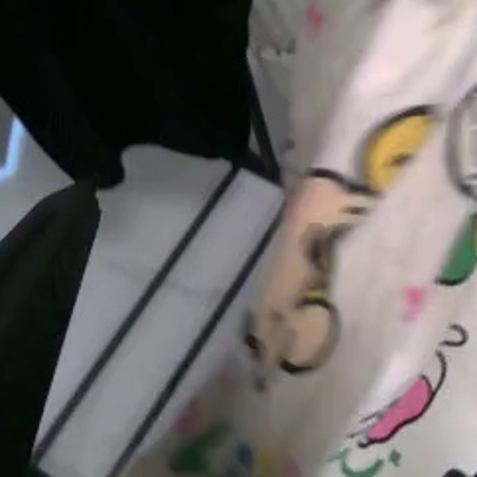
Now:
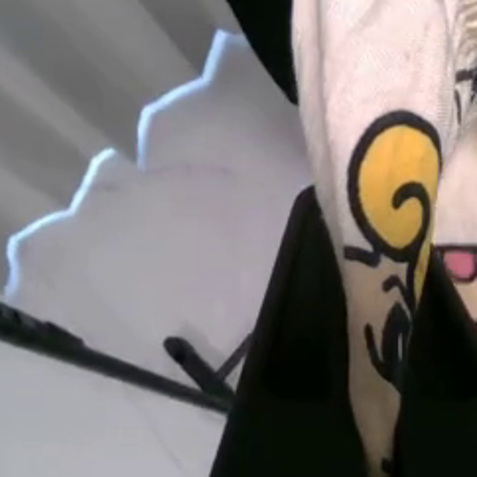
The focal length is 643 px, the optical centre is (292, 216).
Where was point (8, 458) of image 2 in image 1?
out of view
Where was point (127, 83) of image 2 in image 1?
out of view
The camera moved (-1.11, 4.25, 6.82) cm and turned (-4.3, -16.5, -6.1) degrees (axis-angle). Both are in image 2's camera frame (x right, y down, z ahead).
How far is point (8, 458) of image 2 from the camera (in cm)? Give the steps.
Match in image 1: out of view, so can't triangulate
Depth by eye ≈ 121.8 cm
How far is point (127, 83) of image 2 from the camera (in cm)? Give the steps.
Match in image 1: out of view, so can't triangulate
Depth by eye ≈ 134.6 cm
